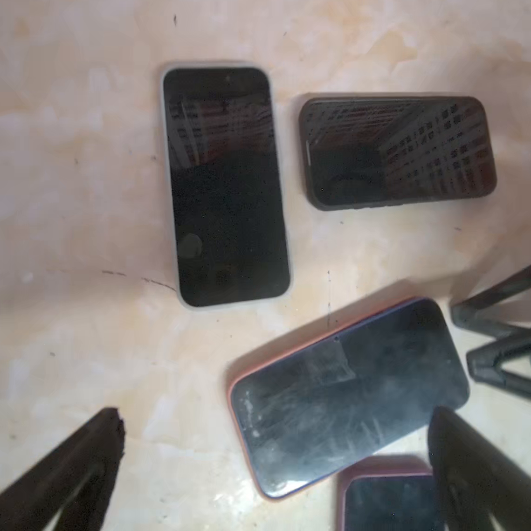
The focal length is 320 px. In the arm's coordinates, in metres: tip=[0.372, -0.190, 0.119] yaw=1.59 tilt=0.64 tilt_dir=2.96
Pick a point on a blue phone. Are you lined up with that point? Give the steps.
Blue phone: pixel (348, 397)
Spot straight below the gripper: (245, 361)
Offset right in the picture ≈ 0.067 m
Offset up in the picture ≈ -0.020 m
Picture right, in the arm's axes = (cos(yaw), sin(yaw)) = (cos(1.59), sin(1.59)) = (-0.019, 1.000)
Picture up, in the arm's axes = (-sin(yaw), cos(yaw)) = (-1.000, -0.019)
Move = offset right × picture right + offset up × picture up = 0.067 × (-0.019, 1.000) + (-0.020) × (-1.000, -0.019) = (0.019, 0.067) m
Target = tip + move = (0.372, -0.190) + (0.019, 0.067) = (0.391, -0.123) m
Distance to move = √(0.019² + 0.067²) = 0.070 m
Lined up (within 0.02 m)? 0.070 ≥ 0.02, so no
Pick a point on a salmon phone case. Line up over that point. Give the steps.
Salmon phone case: pixel (233, 403)
Spot straight below the gripper: (245, 361)
Offset right in the picture ≈ -0.007 m
Offset up in the picture ≈ -0.022 m
Picture right, in the arm's axes = (cos(yaw), sin(yaw)) = (cos(1.59), sin(1.59)) = (-0.019, 1.000)
Picture up, in the arm's axes = (-sin(yaw), cos(yaw)) = (-1.000, -0.019)
Move = offset right × picture right + offset up × picture up = -0.007 × (-0.019, 1.000) + (-0.022) × (-1.000, -0.019) = (0.022, -0.007) m
Target = tip + move = (0.372, -0.190) + (0.022, -0.007) = (0.394, -0.197) m
Distance to move = √(0.022² + (-0.007)²) = 0.023 m
Lined up before the move (within 0.02 m)? 0.023 ≥ 0.02, so no
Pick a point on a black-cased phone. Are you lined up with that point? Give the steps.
Black-cased phone: pixel (396, 150)
Spot straight below the gripper: (245, 361)
Offset right in the picture ≈ 0.106 m
Offset up in the picture ≈ 0.137 m
Picture right, in the arm's axes = (cos(yaw), sin(yaw)) = (cos(1.59), sin(1.59)) = (-0.019, 1.000)
Picture up, in the arm's axes = (-sin(yaw), cos(yaw)) = (-1.000, -0.019)
Move = offset right × picture right + offset up × picture up = 0.106 × (-0.019, 1.000) + 0.137 × (-1.000, -0.019) = (-0.139, 0.103) m
Target = tip + move = (0.372, -0.190) + (-0.139, 0.103) = (0.233, -0.087) m
Distance to move = √((-0.139)² + 0.103²) = 0.173 m
Lined up (within 0.02 m)? 0.173 ≥ 0.02, so no
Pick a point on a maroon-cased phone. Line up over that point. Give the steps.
Maroon-cased phone: pixel (387, 499)
Spot straight below the gripper: (245, 361)
Offset right in the picture ≈ 0.092 m
Offset up in the picture ≈ -0.082 m
Picture right, in the arm's axes = (cos(yaw), sin(yaw)) = (cos(1.59), sin(1.59)) = (-0.019, 1.000)
Picture up, in the arm's axes = (-sin(yaw), cos(yaw)) = (-1.000, -0.019)
Move = offset right × picture right + offset up × picture up = 0.092 × (-0.019, 1.000) + (-0.082) × (-1.000, -0.019) = (0.080, 0.094) m
Target = tip + move = (0.372, -0.190) + (0.080, 0.094) = (0.452, -0.096) m
Distance to move = √(0.080² + 0.094²) = 0.123 m
Lined up before the move (within 0.02 m)? 0.123 ≥ 0.02, so no
